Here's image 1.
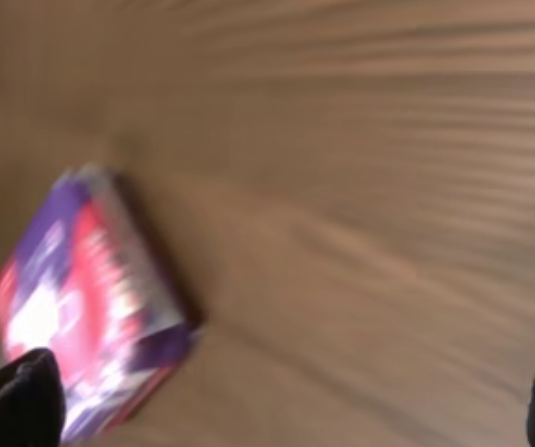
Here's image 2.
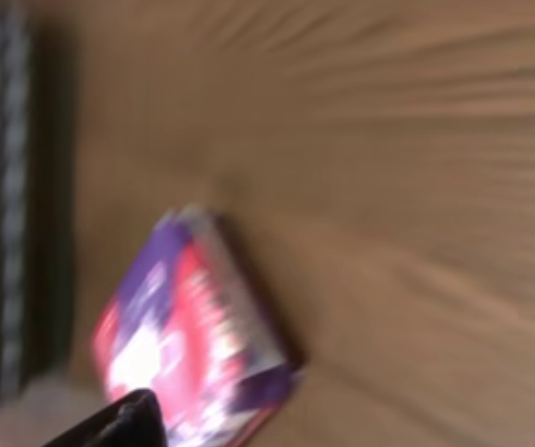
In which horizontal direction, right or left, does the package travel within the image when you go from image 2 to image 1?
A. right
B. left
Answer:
B
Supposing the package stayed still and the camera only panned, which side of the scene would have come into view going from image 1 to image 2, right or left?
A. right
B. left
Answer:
B
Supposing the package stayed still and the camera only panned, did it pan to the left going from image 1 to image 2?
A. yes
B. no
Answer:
A
